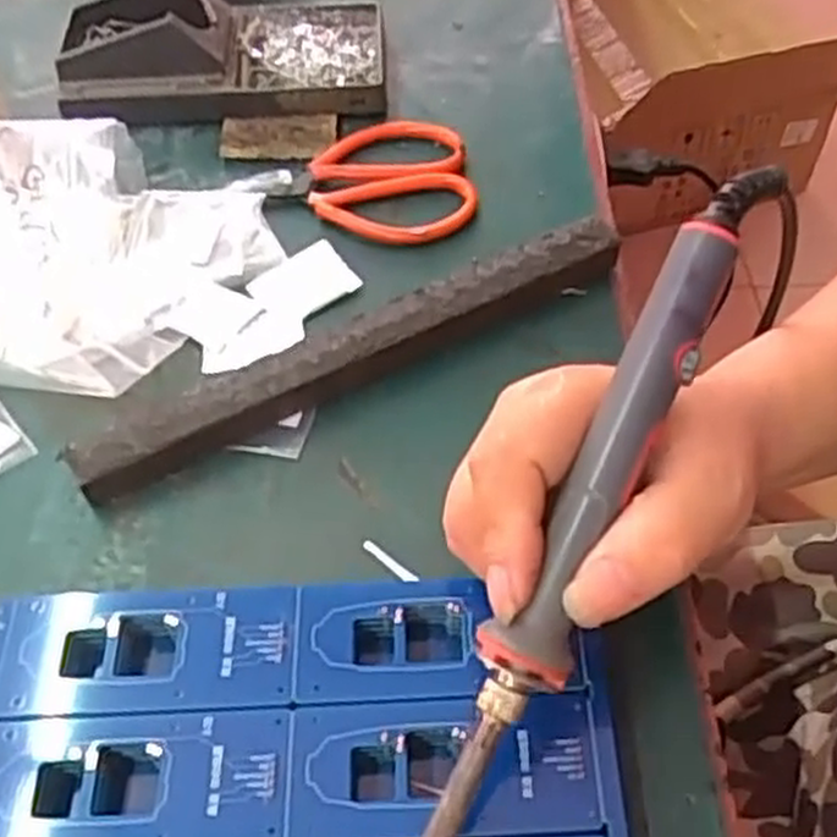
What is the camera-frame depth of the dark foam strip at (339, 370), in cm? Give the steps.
Edge pixels: (76, 478), (615, 230)
Physical size across the line of sight: about 23.9 cm
Apparent size = sqrt((615 - 76)^2 + (478 - 230)^2) = 593 px
Focal length: about 980 px
Distance = focal length * physical size / apparent size = 980 * 23.9 / 593 = 39.5 cm
